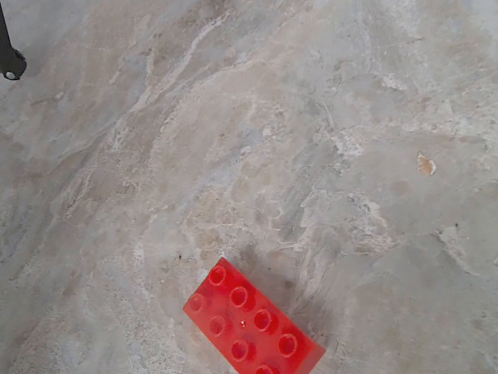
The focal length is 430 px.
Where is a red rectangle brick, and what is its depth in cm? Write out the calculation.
Location: (254, 334)
Edges: (227, 360), (276, 306)
Apparent span = √((276 − 227)² + (360 − 306)²) = 73 px
Actual span ≈ 3.1 cm
Distance from the camera = focal length × actual span ÷ apparent span = 430 × 3.1 ÷ 73 = 18.3 cm
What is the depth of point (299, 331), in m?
0.189
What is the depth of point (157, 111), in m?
0.295
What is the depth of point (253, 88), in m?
0.271
